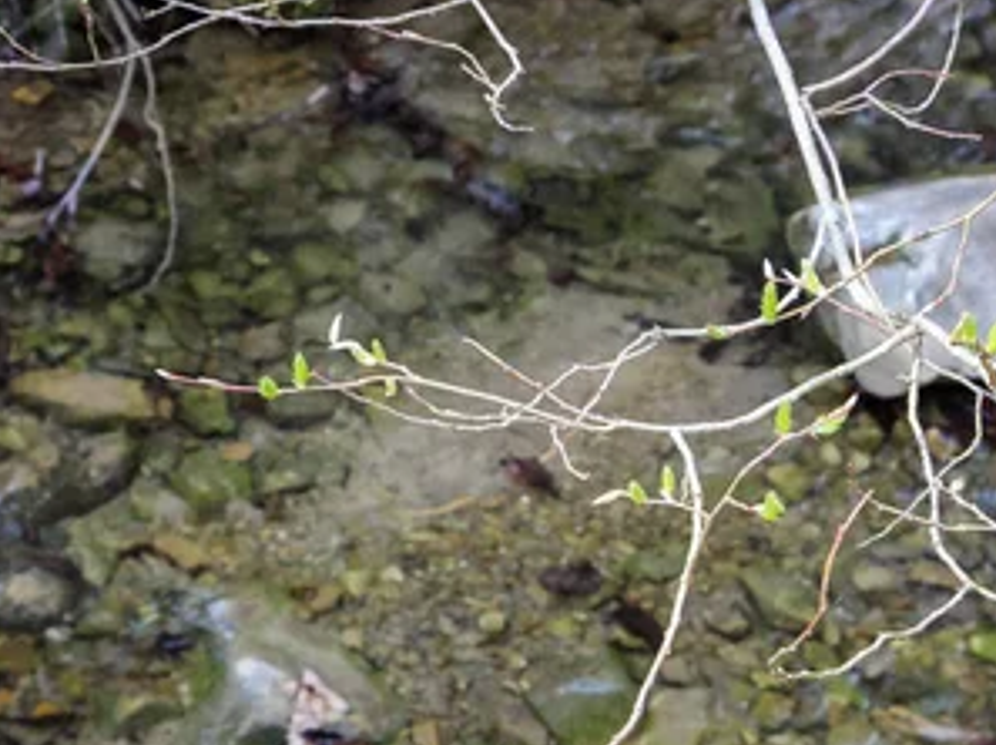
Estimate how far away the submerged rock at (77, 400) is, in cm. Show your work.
Edge pixels: (10, 389), (159, 406)
Physical span ≈ 37.5 cm
Apparent span = √((159 − 10)² + (406 − 389)²) = 150 px
Focal length ≈ 1560 px
Depth = focal length × physical span ÷ apparent span = 1560 × 37.5 ÷ 150 = 390.0 cm
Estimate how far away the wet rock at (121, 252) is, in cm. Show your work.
Edge pixels: (68, 242), (162, 242)
Physical span ≈ 25.9 cm
Apparent span = 162 − 68 = 94 px
Depth = focal length × physical span ÷ apparent span = 1560 × 25.9 ÷ 94 = 429.8 cm
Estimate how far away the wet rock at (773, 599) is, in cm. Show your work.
Edge pixels: (746, 592), (816, 592)
Physical span ≈ 15.4 cm
Apparent span = 816 − 746 = 70 px
Depth = focal length × physical span ÷ apparent span = 1560 × 15.4 ÷ 70 = 343.2 cm
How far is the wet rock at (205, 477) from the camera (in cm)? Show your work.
Edge pixels: (167, 481), (253, 481)
Physical span ≈ 20.6 cm
Apparent span = 253 − 167 = 86 px
Depth = focal length × physical span ÷ apparent span = 1560 × 20.6 ÷ 86 = 373.7 cm
